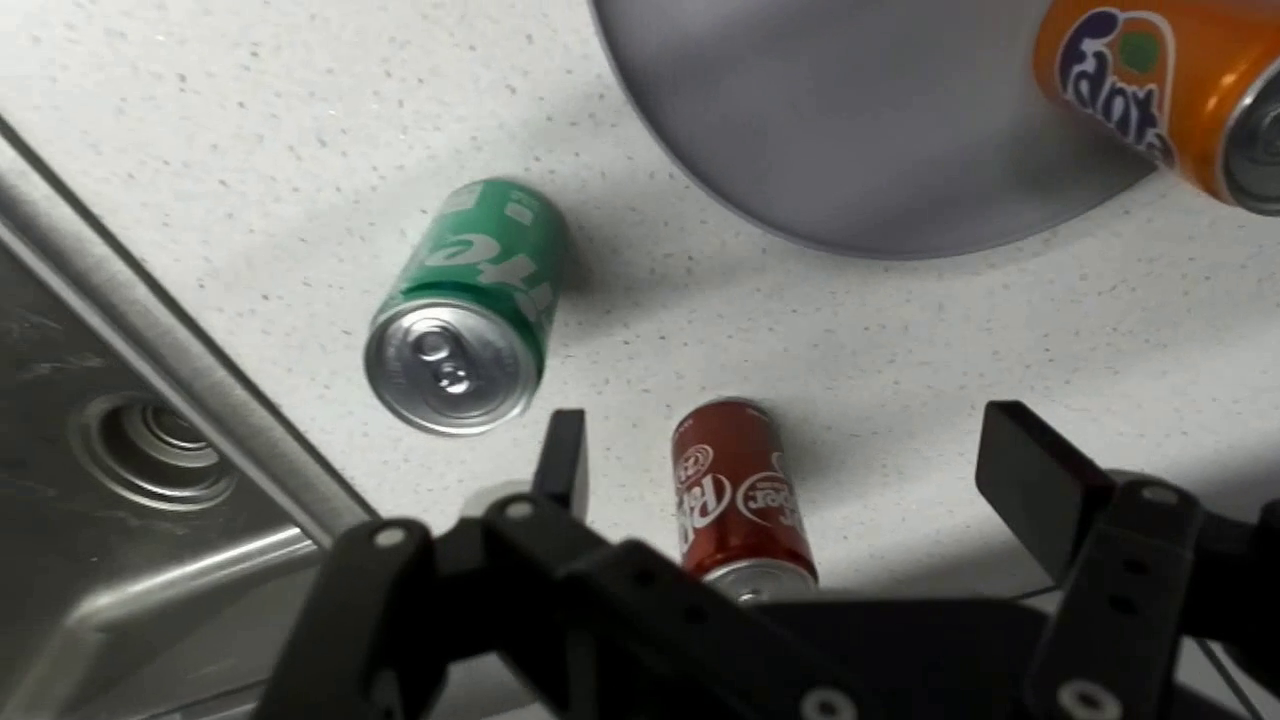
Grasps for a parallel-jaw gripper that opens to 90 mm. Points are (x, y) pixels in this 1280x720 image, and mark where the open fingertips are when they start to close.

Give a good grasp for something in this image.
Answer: [[355, 285], [573, 356]]

